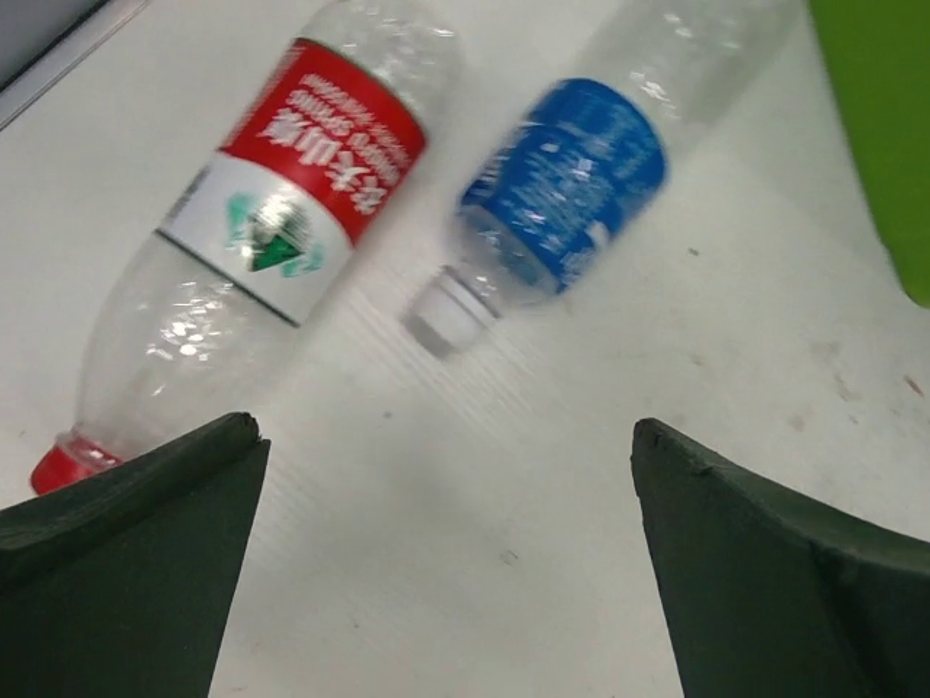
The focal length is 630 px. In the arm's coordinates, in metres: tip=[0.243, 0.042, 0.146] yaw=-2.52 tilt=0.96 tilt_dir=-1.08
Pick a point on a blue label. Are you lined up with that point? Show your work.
Blue label: pixel (565, 185)
Going straight down, the gripper lands at: (401, 412)
Gap right in the picture: about 0.056 m
Gap up in the picture: about 0.087 m
Picture right, in the arm's axes = (cos(yaw), sin(yaw)) = (cos(-2.52), sin(-2.52)) = (-0.813, -0.582)
Picture up, in the arm's axes = (-sin(yaw), cos(yaw)) = (0.582, -0.813)
Move = gap right * picture right + gap up * picture up = 0.056 * (-0.813, -0.582) + 0.087 * (0.582, -0.813) = (0.005, -0.103) m
Goal = tip + move = (0.243, 0.042) + (0.005, -0.103) = (0.248, -0.061) m
Length of the move = sqrt(0.005^2 + (-0.103)^2) = 0.103 m
Lined up (within 0.02 m)? 0.103 >= 0.02, so no
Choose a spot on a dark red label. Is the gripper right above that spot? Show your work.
Dark red label: pixel (330, 131)
Going straight down, the gripper lands at: (401, 412)
Gap right in the picture: about -0.031 m
Gap up in the picture: about 0.101 m
Picture right, in the arm's axes = (cos(yaw), sin(yaw)) = (cos(-2.52), sin(-2.52)) = (-0.813, -0.582)
Picture up, in the arm's axes = (-sin(yaw), cos(yaw)) = (0.582, -0.813)
Move = gap right * picture right + gap up * picture up = -0.031 * (-0.813, -0.582) + 0.101 * (0.582, -0.813) = (0.084, -0.064) m
Goal = tip + move = (0.243, 0.042) + (0.084, -0.064) = (0.327, -0.022) m
Length of the move = sqrt(0.084^2 + (-0.064)^2) = 0.106 m
Lined up (within 0.02 m)? 0.106 >= 0.02, so no
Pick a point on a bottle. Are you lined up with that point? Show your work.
Bottle: pixel (227, 277)
Going straight down, the gripper lands at: (401, 412)
Gap right in the picture: about -0.064 m
Gap up in the picture: about 0.047 m
Picture right, in the arm's axes = (cos(yaw), sin(yaw)) = (cos(-2.52), sin(-2.52)) = (-0.813, -0.582)
Picture up, in the arm's axes = (-sin(yaw), cos(yaw)) = (0.582, -0.813)
Move = gap right * picture right + gap up * picture up = -0.064 * (-0.813, -0.582) + 0.047 * (0.582, -0.813) = (0.079, -0.001) m
Goal = tip + move = (0.243, 0.042) + (0.079, -0.001) = (0.322, 0.041) m
Length of the move = sqrt(0.079^2 + (-0.001)^2) = 0.079 m
Lined up (within 0.02 m)? 0.079 >= 0.02, so no
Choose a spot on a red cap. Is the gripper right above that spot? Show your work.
Red cap: pixel (60, 461)
Going straight down, the gripper lands at: (401, 412)
Gap right in the picture: about -0.124 m
Gap up in the picture: about -0.017 m
Picture right, in the arm's axes = (cos(yaw), sin(yaw)) = (cos(-2.52), sin(-2.52)) = (-0.813, -0.582)
Picture up, in the arm's axes = (-sin(yaw), cos(yaw)) = (0.582, -0.813)
Move = gap right * picture right + gap up * picture up = -0.124 * (-0.813, -0.582) + (-0.017) * (0.582, -0.813) = (0.091, 0.086) m
Goal = tip + move = (0.243, 0.042) + (0.091, 0.086) = (0.334, 0.128) m
Length of the move = sqrt(0.091^2 + 0.086^2) = 0.125 m
Lined up (within 0.02 m)? 0.125 >= 0.02, so no
